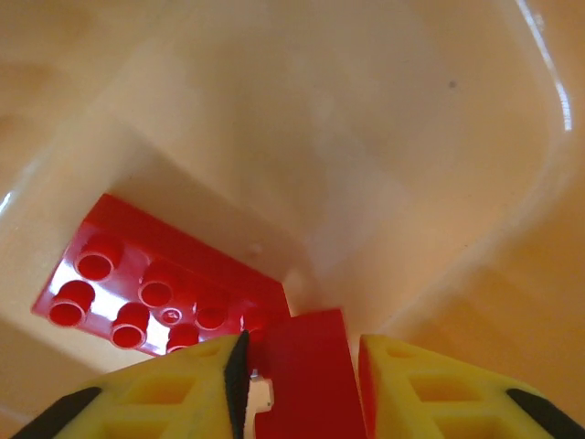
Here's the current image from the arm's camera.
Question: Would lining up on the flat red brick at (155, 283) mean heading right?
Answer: No.

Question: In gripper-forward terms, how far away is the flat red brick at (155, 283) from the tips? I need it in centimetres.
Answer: 1.2

